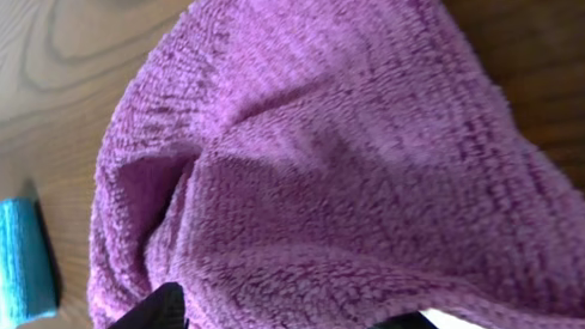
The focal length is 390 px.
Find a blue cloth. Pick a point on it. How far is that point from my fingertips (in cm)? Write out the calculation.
Where the fingertips would meet: pixel (273, 313), depth: about 9.5 cm
Blue cloth: pixel (18, 296), depth: about 37.3 cm
Forward = object depth - fingertip depth = 37.3 - 9.5 = 27.8 cm
Right of the fingertips: about -24.7 cm
Down from the fingertips: about 8.7 cm
Distance = sqrt(forward^2 + right^2 + down^2) = sqrt(27.8^2 + (-24.7)^2 + 8.7^2) = 38.2 cm
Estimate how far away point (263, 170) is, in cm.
13.1
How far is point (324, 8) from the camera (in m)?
0.112
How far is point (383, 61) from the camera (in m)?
0.105
